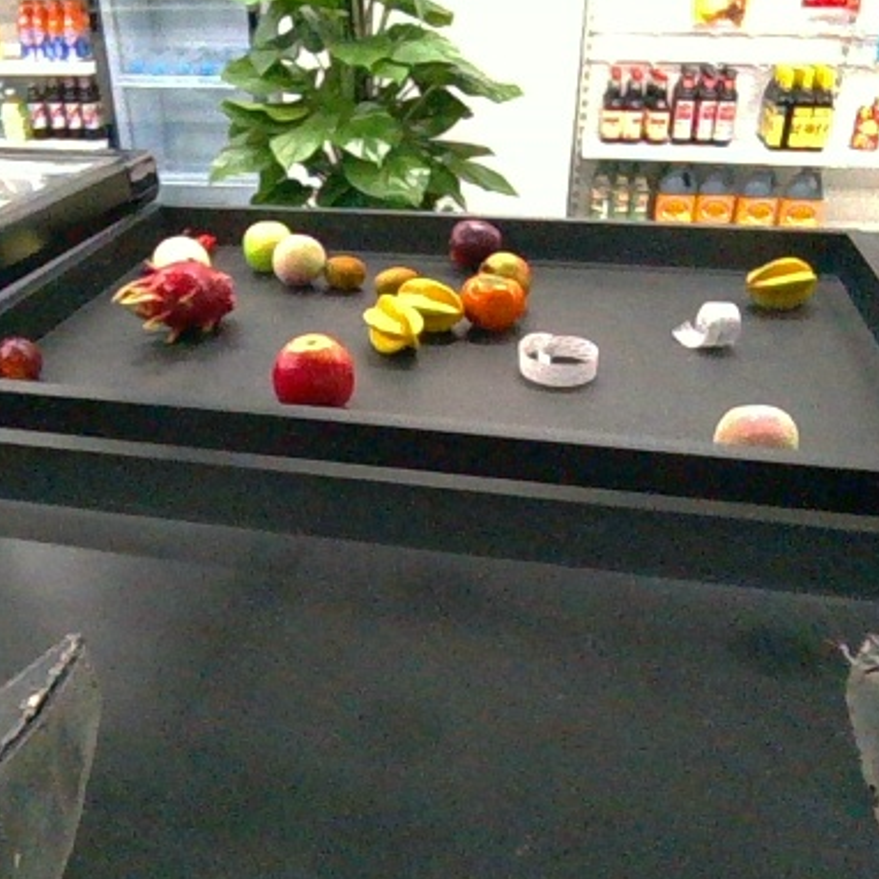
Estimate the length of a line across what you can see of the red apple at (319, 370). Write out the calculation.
True size: about 9.3 cm
Edges: (272, 370), (353, 370)
Size in pixels = 353 - 272 = 81 px
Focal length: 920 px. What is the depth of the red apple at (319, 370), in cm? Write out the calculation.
Distance = focal length * true size / size in pixels = 920 * 9.3 / 81 = 105.6 cm
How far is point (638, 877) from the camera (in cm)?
55.7
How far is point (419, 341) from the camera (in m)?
1.265
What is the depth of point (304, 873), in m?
0.564
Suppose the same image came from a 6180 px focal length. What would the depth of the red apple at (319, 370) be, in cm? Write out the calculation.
Distance = focal length * true size / size in pixels = 6180 * 9.3 / 81 = 709.6 cm
